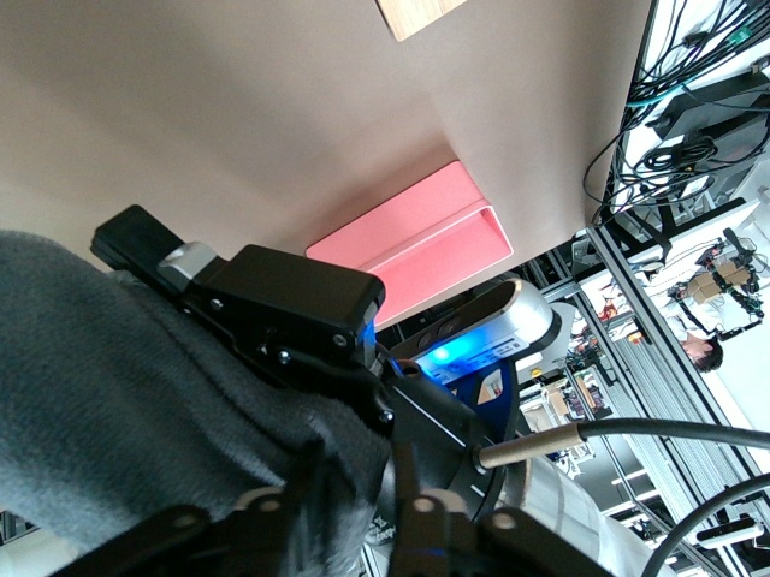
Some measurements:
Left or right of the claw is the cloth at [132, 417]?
Left.
